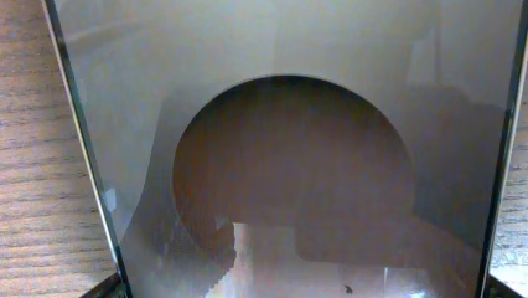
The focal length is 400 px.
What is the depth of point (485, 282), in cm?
8.4
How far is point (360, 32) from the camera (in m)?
0.066
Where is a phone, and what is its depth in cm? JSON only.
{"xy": [291, 62], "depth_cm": 6.8}
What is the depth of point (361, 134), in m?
0.073
